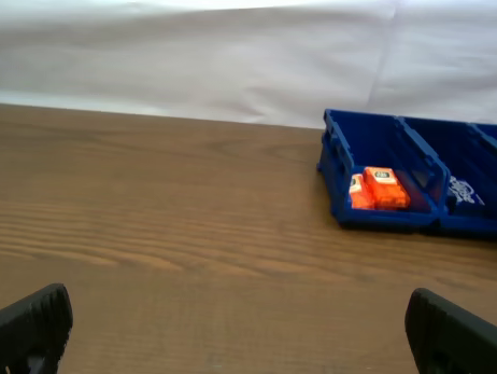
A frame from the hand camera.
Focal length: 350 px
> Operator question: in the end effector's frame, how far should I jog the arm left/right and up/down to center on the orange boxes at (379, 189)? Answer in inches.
Right by 5.9 inches, down by 4.4 inches
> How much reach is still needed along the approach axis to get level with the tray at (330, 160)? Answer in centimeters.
33.9 centimeters
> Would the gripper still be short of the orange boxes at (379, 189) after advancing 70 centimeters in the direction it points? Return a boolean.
False
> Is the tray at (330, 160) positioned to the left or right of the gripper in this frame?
Right
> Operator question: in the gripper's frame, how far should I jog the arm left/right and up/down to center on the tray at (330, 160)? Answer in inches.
Right by 4.0 inches, down by 3.9 inches
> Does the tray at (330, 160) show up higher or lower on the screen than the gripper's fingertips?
Higher
